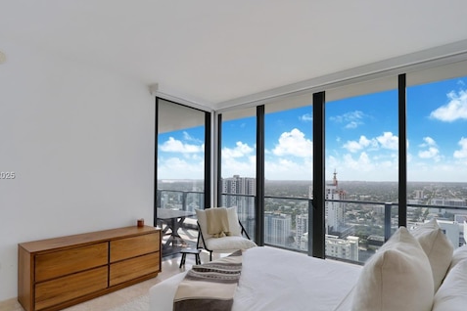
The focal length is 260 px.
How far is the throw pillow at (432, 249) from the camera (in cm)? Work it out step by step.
Edge pixels: (413, 227), (438, 289)
Physical span ≈ 36.3 cm
Span in pixels = √((438 - 413)² + (289 - 227)²) = 67 px
Depth = focal length · physical span / span in pixels = 260 · 36.3 / 67 = 140.9 cm
